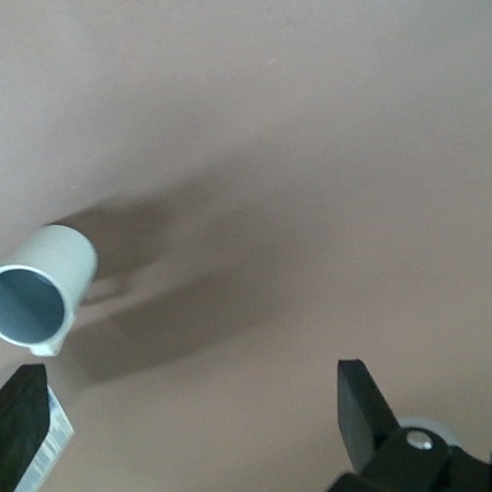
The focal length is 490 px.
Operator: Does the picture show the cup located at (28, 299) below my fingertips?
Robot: no
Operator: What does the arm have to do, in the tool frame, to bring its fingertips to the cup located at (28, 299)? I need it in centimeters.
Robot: left 17.0cm, down 7.3cm, forward 28.1cm
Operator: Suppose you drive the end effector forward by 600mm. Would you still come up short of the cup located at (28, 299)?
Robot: no
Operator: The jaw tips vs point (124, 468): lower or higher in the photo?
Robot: higher
